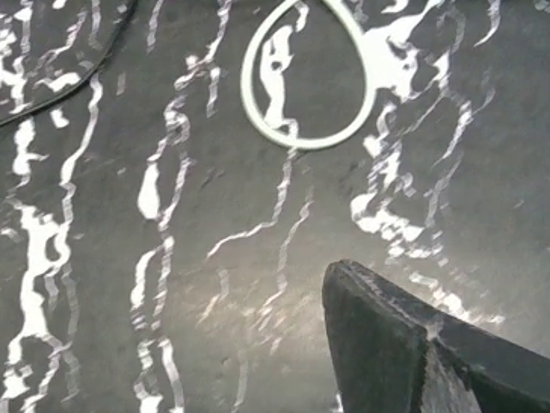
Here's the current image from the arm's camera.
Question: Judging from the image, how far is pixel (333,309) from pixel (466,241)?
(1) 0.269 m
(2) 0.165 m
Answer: 2

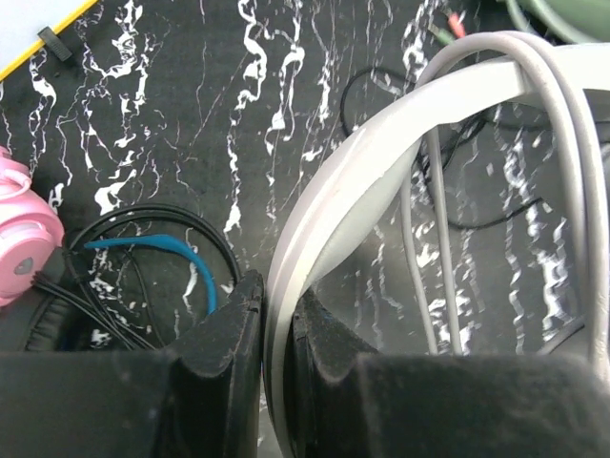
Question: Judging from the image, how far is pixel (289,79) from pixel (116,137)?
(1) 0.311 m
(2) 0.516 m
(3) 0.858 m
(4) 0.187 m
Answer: 4

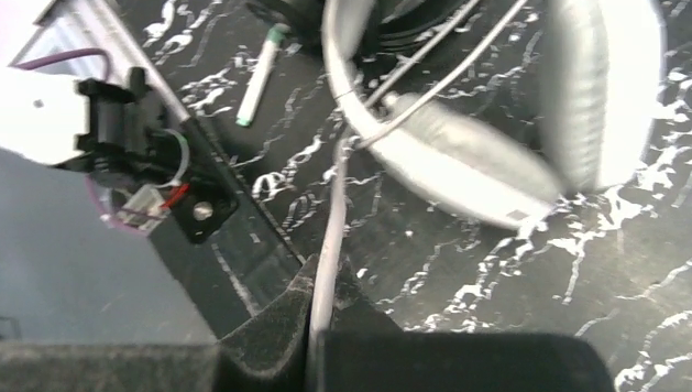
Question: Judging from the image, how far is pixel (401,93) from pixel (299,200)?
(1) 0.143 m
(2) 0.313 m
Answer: 1

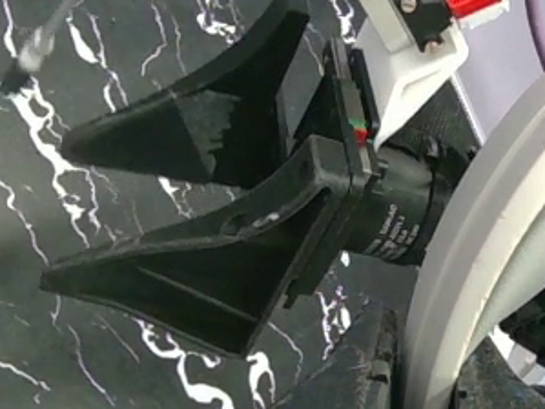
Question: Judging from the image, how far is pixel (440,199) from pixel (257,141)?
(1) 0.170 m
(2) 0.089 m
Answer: 2

